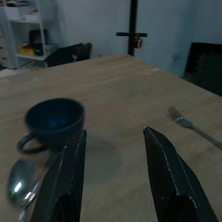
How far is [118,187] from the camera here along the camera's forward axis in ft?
0.865

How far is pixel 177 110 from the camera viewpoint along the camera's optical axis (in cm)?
41.9

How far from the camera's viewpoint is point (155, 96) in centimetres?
47.3

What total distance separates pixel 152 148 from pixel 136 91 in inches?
15.94

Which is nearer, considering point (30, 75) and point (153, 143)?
point (153, 143)

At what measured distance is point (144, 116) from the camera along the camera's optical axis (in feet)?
1.314

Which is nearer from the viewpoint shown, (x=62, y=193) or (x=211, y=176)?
(x=62, y=193)

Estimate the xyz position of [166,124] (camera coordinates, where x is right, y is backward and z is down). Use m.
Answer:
(0.109, -0.380, 0.027)

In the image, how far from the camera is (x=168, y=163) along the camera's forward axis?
0.253 feet

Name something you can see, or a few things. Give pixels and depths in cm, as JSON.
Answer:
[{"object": "spoon", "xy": [21, 182], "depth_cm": 24.8}]

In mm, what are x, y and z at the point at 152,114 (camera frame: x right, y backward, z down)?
(88, -409, 7)

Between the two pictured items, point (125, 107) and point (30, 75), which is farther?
point (30, 75)

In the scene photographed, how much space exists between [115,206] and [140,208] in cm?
3.2

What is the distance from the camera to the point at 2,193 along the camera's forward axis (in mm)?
254

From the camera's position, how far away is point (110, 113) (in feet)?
1.352

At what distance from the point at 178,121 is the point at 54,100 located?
9.54 inches

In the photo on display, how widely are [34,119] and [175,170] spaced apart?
0.885 feet

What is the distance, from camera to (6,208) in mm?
237
